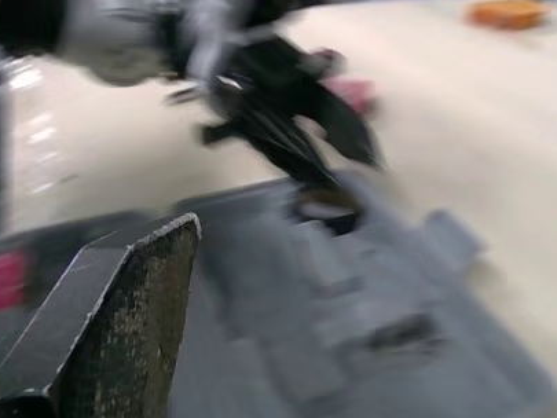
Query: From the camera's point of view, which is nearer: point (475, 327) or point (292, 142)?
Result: Point (475, 327).
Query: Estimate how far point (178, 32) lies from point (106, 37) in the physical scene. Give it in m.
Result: Around 0.043 m.
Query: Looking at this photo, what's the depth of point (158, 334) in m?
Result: Around 0.083 m.
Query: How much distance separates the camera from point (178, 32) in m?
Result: Around 0.344 m.
